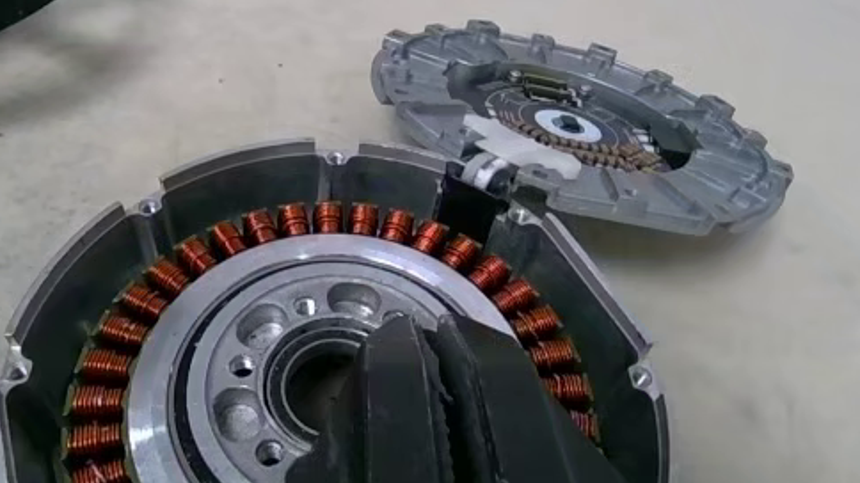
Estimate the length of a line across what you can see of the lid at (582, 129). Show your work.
True span ≈ 9.1 cm
Opposite edges: (373, 86), (791, 172)
Span in the image = √((791 − 373)² + (172 − 86)²) = 427 px
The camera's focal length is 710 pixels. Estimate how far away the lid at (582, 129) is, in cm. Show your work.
Distance from the camera = focal length × true span ÷ span in the image = 710 × 9.1 ÷ 427 = 15.1 cm
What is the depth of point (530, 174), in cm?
12.5
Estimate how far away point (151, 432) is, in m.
0.10
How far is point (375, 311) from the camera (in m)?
0.11
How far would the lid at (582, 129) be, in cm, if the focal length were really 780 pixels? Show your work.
Distance from the camera = focal length × true span ÷ span in the image = 780 × 9.1 ÷ 427 = 16.6 cm
